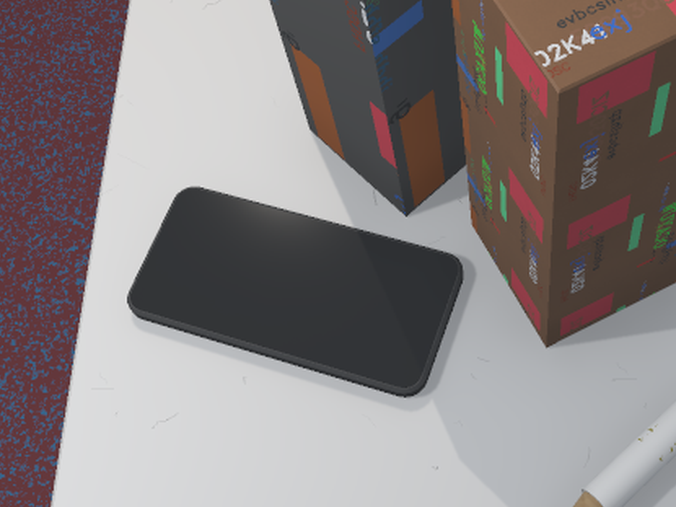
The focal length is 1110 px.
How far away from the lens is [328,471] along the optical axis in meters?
0.472

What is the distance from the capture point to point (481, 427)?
1.544 feet

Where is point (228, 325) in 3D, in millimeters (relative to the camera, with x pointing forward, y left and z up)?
(502, 49, -32)

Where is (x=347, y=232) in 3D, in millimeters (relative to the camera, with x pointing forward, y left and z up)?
(514, -5, 10)

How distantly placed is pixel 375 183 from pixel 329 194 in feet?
0.080

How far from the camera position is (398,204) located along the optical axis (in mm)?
519

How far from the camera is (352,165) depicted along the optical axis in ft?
1.754

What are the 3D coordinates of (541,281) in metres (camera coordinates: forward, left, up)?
(0.434, -0.080, -0.011)

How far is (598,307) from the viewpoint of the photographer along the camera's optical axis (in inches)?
18.45

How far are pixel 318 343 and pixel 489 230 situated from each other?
0.091 metres

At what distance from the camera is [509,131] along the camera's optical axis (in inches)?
14.96

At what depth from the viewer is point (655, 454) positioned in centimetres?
43.9

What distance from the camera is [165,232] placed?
0.529m

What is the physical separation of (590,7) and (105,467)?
0.962 ft

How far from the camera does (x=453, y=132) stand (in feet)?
1.635

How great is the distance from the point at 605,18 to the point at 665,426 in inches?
7.60
